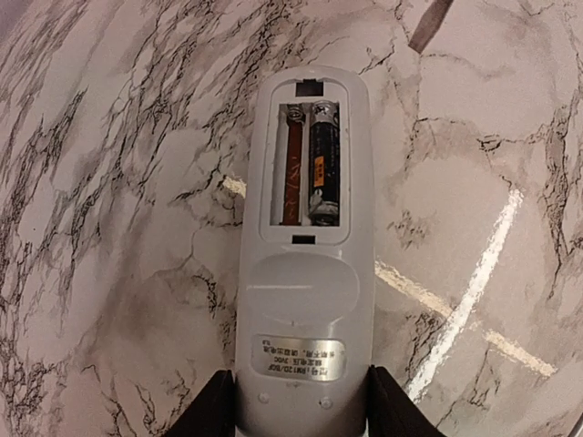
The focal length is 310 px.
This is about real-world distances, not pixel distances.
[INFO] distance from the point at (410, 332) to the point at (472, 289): 1.3 in
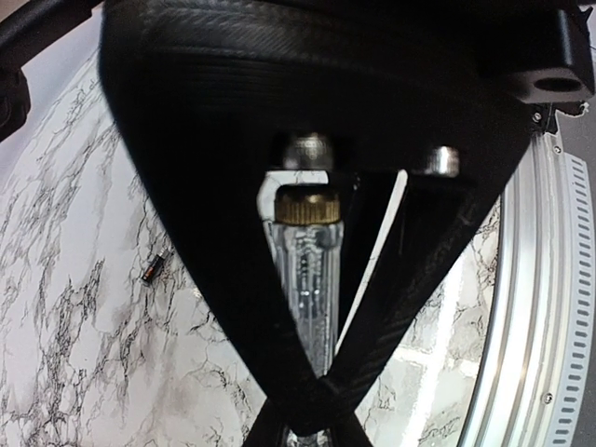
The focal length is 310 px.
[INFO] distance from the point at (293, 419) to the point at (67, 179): 17.3 in
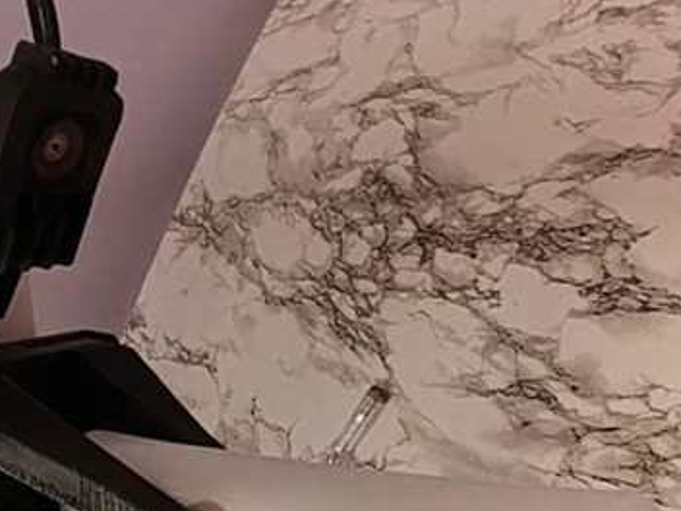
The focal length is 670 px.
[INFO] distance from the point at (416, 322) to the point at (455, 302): 1.3 in
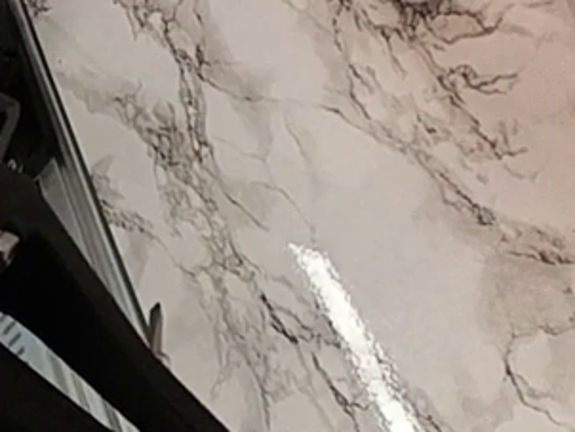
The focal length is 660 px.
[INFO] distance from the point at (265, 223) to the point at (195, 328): 2.6 in
